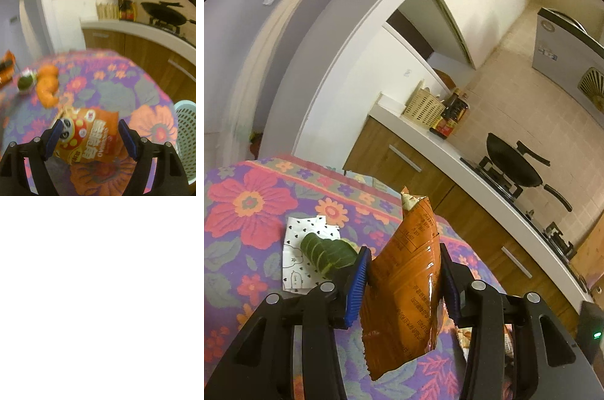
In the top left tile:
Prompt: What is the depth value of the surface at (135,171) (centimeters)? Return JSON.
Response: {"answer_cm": 4.3}

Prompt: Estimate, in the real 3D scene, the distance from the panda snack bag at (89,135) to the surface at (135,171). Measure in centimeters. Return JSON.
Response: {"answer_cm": 8.5}

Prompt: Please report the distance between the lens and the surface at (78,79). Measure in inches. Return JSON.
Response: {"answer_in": 8.2}

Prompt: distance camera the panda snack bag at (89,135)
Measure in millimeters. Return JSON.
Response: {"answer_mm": 121}

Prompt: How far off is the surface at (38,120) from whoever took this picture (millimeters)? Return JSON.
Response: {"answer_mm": 146}

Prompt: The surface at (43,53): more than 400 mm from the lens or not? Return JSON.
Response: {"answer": true}

